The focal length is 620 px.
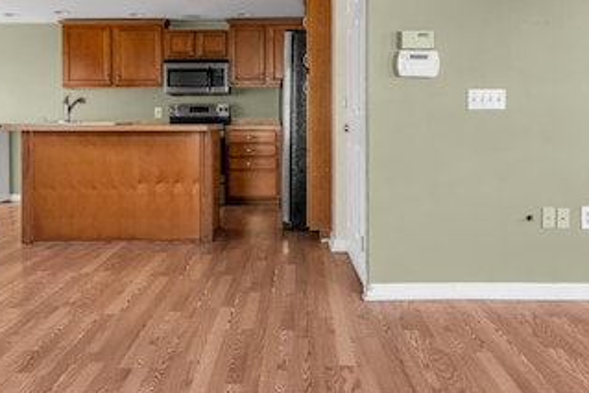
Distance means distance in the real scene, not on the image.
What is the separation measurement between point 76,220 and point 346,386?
318 centimetres

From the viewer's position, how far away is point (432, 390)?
232 centimetres

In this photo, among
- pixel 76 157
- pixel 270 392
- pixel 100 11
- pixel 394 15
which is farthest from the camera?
pixel 100 11

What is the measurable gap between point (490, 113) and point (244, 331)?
1717 mm

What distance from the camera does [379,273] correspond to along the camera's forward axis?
344 centimetres

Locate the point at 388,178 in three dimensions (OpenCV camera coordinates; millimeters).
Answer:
(512, -107, 3387)

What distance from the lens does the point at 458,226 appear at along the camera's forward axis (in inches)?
134

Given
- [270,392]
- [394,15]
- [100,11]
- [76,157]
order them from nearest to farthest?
[270,392], [394,15], [76,157], [100,11]

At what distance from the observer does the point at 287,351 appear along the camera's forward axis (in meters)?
2.69

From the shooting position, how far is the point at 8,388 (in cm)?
234

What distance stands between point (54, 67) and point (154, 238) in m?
3.75

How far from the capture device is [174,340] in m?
2.82

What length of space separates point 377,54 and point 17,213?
15.1 ft

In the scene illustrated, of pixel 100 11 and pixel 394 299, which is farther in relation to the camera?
pixel 100 11

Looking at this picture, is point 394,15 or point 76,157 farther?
point 76,157

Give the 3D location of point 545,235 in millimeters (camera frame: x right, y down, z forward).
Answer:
(1366, 203, 3418)

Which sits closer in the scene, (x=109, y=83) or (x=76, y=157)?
(x=76, y=157)

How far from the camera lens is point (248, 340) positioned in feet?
9.24

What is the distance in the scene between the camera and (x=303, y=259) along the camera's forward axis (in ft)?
14.3

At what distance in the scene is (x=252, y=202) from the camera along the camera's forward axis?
707cm

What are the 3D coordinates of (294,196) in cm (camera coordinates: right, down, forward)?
(0, -1, 540)

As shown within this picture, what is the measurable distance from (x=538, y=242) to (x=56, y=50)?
6253 mm

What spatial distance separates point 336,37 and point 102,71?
386 cm
